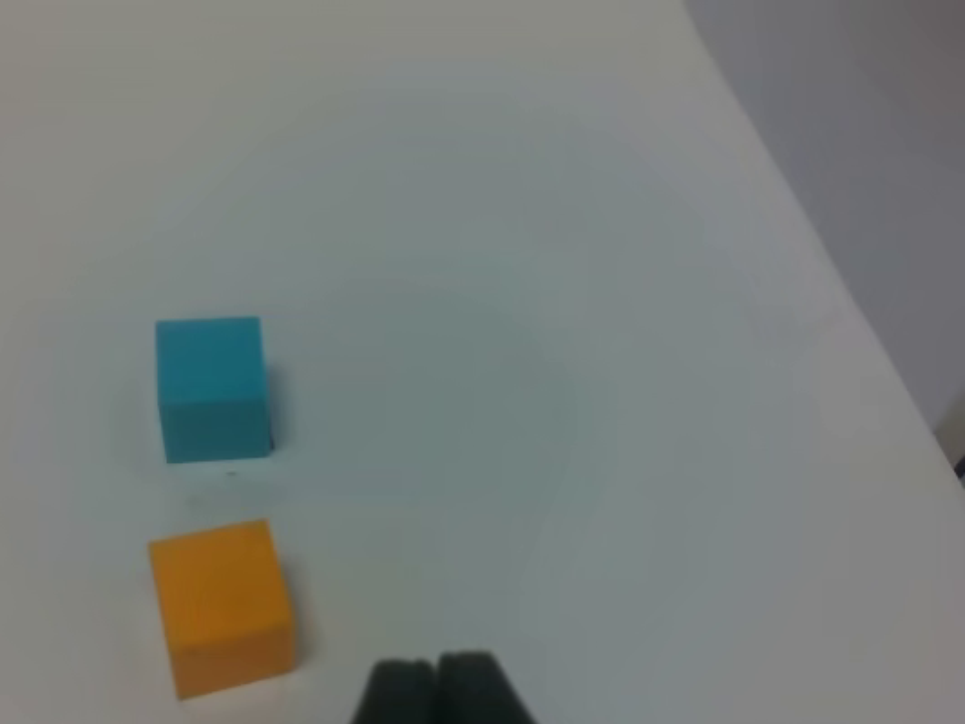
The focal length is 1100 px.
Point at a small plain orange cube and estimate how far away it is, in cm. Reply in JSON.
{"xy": [227, 614], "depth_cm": 35.3}
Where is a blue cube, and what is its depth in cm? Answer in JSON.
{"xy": [210, 361], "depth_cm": 42.1}
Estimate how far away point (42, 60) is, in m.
0.591
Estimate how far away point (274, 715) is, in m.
0.377
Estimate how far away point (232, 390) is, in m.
0.413
